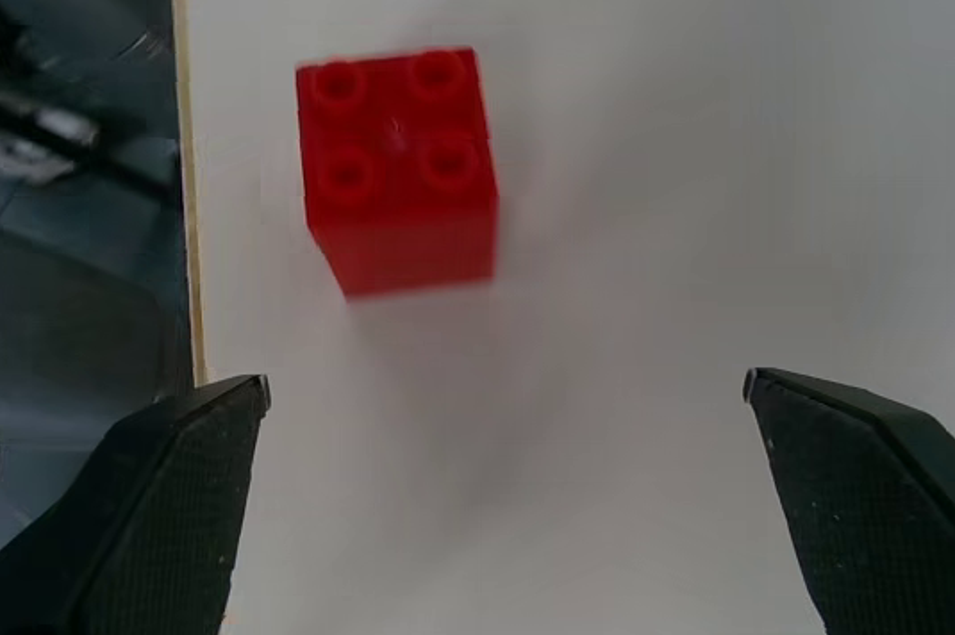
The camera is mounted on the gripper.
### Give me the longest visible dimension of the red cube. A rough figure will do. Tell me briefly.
My estimate is 45mm.

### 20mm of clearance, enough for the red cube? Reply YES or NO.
NO

